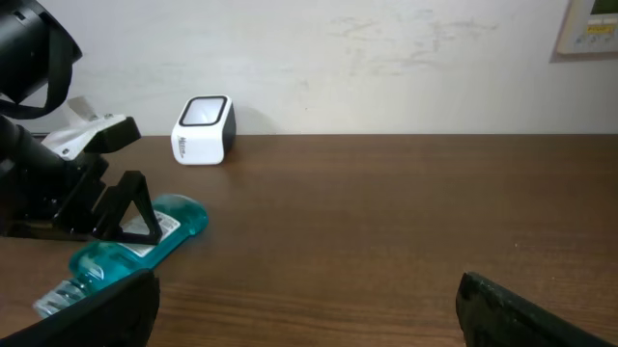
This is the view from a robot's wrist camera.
Question: If the gripper needs to reach the white label at x=136, y=226, does it go right or left from the camera's viewpoint?
Answer: left

Question: If the white label at x=136, y=226 slid sideways at a constant speed, which way, right or left, would get it out of the photo sooner?
Answer: left

